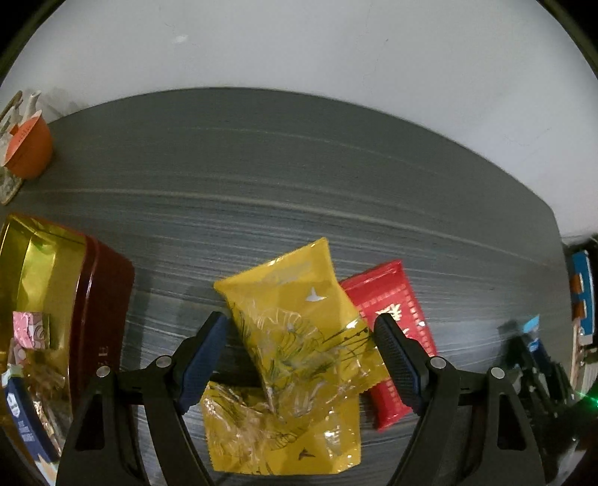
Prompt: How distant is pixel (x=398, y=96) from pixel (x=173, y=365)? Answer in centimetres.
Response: It comes to 29.8 cm.

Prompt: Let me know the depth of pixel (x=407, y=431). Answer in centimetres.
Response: About 11.8 cm.

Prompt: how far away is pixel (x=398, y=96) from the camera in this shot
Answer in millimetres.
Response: Estimated at 198 mm.

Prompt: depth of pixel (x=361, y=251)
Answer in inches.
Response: Around 6.2 in.

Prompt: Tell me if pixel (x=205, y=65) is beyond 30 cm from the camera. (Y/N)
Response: N

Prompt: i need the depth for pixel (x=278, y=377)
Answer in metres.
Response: Depth: 0.103 m.

